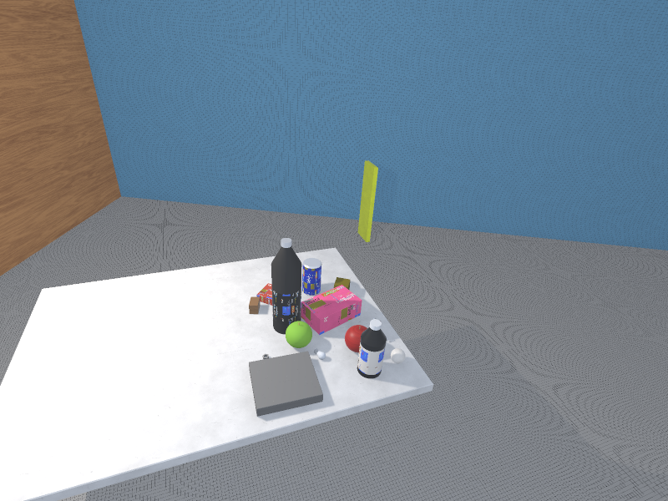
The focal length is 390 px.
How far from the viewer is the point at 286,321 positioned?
1.186m

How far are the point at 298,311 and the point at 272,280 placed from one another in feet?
0.448

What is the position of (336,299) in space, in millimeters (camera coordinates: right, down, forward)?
(7, 159, 1275)

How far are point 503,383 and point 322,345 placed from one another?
1.514 metres

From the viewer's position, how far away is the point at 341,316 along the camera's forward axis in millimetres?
1248

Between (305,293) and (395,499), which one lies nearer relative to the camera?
(305,293)

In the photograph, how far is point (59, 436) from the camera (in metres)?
0.890

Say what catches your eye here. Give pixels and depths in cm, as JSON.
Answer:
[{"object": "bottle", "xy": [285, 287], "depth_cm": 112.2}, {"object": "box", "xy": [284, 383], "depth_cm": 101.6}, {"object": "can", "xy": [311, 276], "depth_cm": 134.4}]

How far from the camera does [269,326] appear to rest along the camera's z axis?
123.9cm

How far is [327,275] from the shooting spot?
150.2cm

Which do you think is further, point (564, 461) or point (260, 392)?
point (564, 461)

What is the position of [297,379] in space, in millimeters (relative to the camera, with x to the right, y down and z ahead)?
(-96, 340, 1030)

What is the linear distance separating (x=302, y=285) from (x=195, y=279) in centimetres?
40.0

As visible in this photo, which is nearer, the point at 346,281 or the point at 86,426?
the point at 86,426

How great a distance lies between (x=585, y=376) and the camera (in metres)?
2.301

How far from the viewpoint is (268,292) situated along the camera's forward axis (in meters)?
1.347

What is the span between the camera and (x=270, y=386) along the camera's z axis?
1.006 meters

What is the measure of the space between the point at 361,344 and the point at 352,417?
1108 millimetres
